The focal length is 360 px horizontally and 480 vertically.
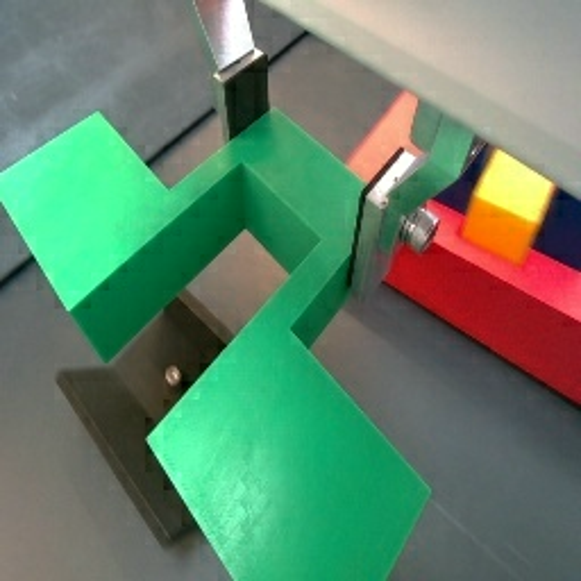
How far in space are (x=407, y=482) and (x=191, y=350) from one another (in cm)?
20.1

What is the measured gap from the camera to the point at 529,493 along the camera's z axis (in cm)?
20.8

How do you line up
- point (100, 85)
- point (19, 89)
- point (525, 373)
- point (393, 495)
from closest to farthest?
point (393, 495)
point (525, 373)
point (19, 89)
point (100, 85)

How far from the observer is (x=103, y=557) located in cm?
21.1

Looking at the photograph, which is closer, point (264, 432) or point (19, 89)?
point (264, 432)

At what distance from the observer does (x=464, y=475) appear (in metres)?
0.22

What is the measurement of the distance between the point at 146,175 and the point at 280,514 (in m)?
0.11

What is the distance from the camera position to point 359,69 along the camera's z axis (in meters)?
0.47

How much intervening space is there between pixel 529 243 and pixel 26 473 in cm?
34.6

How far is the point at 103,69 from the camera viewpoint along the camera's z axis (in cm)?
38.2

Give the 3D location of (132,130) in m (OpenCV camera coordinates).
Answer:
(-0.168, -0.133, 0.391)

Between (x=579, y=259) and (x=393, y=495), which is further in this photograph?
(x=579, y=259)

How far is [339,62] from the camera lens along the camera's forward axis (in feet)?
1.58

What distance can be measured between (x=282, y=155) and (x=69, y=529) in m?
0.22

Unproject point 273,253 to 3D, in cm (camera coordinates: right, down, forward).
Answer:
(-0.5, -1.3, 16.2)

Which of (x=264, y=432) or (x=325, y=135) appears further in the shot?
(x=325, y=135)

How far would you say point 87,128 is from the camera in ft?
0.50

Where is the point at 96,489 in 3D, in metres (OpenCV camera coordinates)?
(-0.123, 0.098, 0.231)

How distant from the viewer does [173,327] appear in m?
0.28

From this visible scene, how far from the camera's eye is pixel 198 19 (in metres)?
0.13

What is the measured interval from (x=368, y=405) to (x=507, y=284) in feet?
0.34

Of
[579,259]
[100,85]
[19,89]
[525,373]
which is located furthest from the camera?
[100,85]

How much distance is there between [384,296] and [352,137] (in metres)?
0.17
